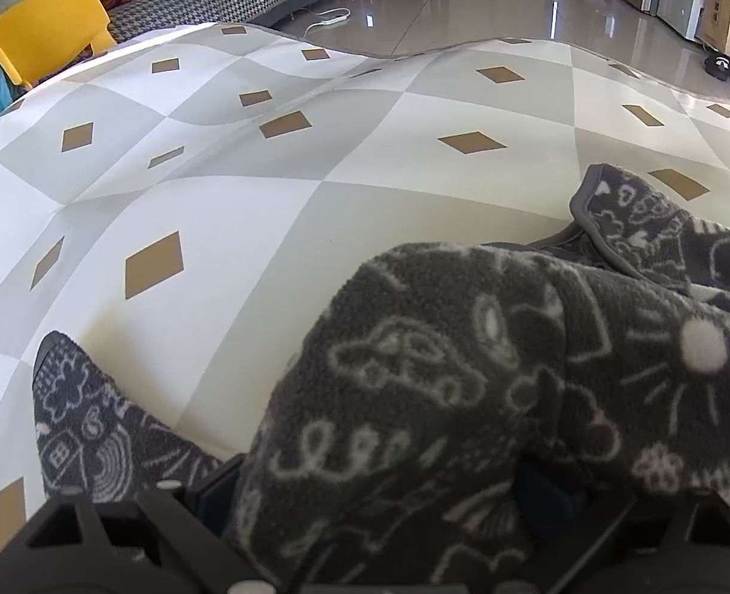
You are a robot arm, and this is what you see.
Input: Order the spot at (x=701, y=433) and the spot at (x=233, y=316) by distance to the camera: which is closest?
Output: spot at (x=701, y=433)
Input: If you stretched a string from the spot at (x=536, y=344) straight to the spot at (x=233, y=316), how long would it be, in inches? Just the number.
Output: 6.9
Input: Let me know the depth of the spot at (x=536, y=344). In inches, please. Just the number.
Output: 4.0
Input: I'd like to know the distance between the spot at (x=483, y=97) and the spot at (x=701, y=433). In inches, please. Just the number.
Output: 16.1
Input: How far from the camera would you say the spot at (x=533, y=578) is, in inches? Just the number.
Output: 2.2
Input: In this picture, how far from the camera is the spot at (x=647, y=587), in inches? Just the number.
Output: 1.9
